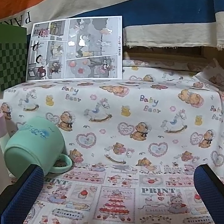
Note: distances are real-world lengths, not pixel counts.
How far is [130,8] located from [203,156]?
34.8 cm

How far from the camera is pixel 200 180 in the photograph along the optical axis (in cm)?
9.6

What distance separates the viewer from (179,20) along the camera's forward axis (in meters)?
0.28

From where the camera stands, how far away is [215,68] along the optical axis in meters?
0.36

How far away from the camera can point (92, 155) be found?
331 mm

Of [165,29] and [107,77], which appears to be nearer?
[165,29]

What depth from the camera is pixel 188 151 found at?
12.30 inches

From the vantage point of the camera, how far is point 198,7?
259mm

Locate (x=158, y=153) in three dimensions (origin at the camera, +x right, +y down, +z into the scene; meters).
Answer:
(0.086, 0.078, 0.321)

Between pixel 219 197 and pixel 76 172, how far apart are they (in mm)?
272

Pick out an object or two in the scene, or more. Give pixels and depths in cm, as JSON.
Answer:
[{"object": "comic-strip sheet", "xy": [76, 48], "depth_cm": 38.4}, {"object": "mint green mug", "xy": [35, 147], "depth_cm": 24.8}]

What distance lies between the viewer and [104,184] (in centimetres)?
27.7

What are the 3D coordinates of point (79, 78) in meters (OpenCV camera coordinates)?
(-0.071, -0.073, 0.382)

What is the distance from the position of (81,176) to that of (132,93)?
16.7 cm

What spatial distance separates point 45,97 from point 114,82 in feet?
0.45

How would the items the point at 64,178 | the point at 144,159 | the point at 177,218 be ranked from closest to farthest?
the point at 177,218 < the point at 64,178 < the point at 144,159

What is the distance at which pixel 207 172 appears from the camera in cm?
9.1

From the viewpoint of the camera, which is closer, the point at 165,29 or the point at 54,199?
the point at 54,199
